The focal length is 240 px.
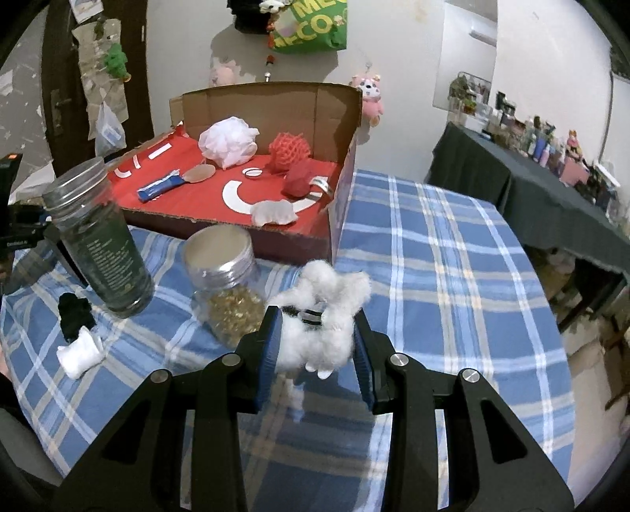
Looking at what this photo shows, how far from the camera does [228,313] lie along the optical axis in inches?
5.25

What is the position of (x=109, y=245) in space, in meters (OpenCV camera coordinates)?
(-0.145, -0.004, 0.128)

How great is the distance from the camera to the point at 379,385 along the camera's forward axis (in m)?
0.07

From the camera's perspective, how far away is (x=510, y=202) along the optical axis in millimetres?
486

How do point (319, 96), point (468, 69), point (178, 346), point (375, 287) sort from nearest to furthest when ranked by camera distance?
point (178, 346) → point (375, 287) → point (319, 96) → point (468, 69)

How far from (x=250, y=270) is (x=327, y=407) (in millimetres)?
95

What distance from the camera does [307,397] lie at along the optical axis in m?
0.13

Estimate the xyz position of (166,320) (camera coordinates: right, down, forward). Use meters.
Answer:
(-0.118, 0.056, 0.165)

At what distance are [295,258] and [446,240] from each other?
183 mm

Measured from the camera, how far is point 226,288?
0.12 meters

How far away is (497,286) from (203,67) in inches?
62.65

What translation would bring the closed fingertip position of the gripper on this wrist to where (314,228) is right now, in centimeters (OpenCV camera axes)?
(0.0, -5.4, 5.4)

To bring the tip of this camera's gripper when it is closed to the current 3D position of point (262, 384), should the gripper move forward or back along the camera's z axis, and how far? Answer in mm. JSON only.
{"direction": "back", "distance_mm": 57}

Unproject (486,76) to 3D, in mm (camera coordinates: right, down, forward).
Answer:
(846, -852, 717)

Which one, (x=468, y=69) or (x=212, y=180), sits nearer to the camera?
(x=212, y=180)

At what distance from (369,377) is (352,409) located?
0.08 metres

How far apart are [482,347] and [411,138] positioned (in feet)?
3.87

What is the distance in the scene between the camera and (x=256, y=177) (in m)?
0.35

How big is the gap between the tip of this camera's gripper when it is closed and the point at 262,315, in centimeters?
4.0

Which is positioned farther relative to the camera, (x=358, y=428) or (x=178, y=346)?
(x=178, y=346)

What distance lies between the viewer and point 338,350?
9.4 centimetres

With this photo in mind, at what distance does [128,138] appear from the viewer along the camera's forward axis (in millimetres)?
1108

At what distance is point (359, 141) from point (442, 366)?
120.9cm

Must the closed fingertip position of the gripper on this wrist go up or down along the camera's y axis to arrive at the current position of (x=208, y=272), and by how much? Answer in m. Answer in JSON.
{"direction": "up", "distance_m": 0.026}

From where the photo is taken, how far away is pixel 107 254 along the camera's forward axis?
0.13 m

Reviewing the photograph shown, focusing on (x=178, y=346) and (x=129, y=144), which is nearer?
(x=178, y=346)

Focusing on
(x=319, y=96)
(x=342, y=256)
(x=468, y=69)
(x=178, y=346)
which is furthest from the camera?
(x=468, y=69)
